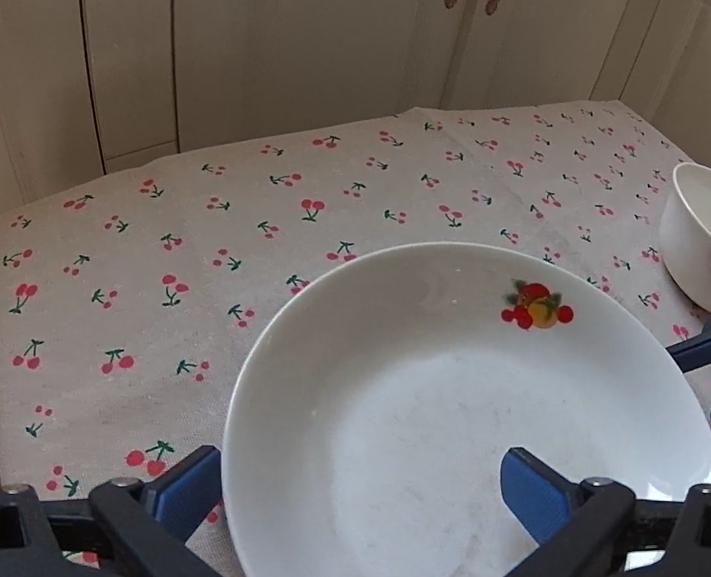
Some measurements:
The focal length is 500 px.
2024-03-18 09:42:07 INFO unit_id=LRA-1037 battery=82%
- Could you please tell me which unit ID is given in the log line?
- The unit ID in the log line is LRA-1037.
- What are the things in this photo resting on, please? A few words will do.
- A cherry-print tablecloth
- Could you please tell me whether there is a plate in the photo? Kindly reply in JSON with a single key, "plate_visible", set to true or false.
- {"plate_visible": true}
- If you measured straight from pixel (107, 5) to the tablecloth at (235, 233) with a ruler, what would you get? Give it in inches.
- They're about 12 inches apart.
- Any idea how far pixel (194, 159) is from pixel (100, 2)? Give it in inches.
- Close to 10 inches.
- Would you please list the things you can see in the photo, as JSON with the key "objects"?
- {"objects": ["white plate with a fruit motif", "white cup or bowl, partly in view", "dark handle-like object, partly in view", "cherry-print tablecloth", "cream-coloured panels in the background", "gripper fingers with blue pads"]}
